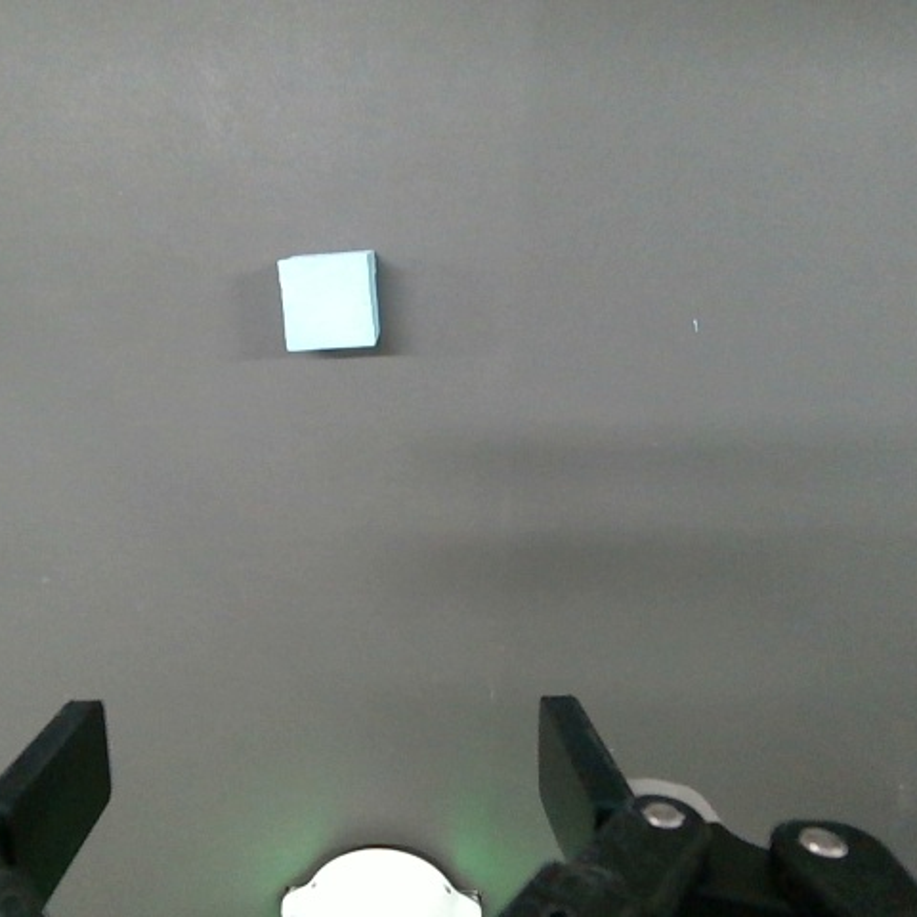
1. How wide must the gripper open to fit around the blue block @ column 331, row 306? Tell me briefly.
In reality, the blue block @ column 331, row 306 is 2.4 in wide.
